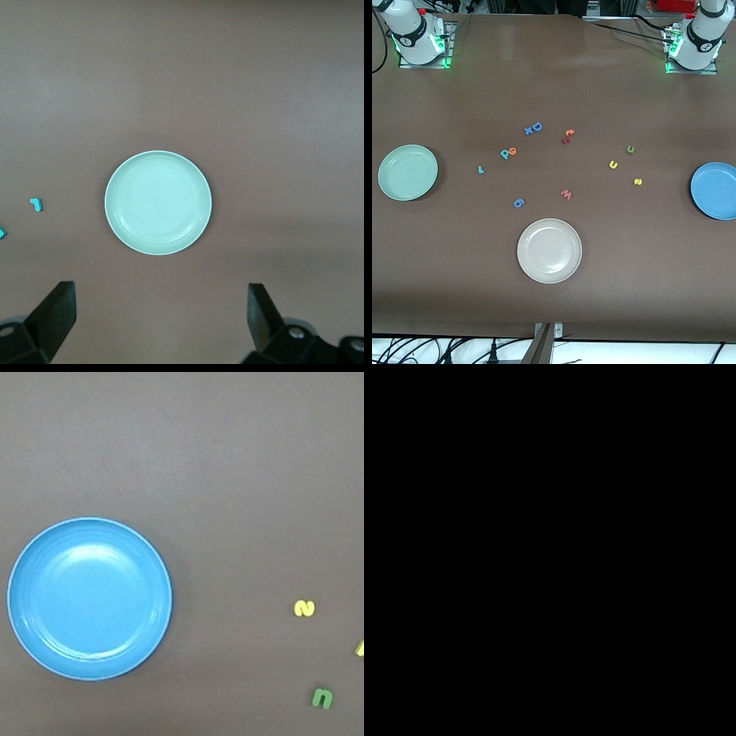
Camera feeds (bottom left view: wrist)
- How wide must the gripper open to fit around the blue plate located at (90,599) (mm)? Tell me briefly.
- 199 millimetres, roughly.
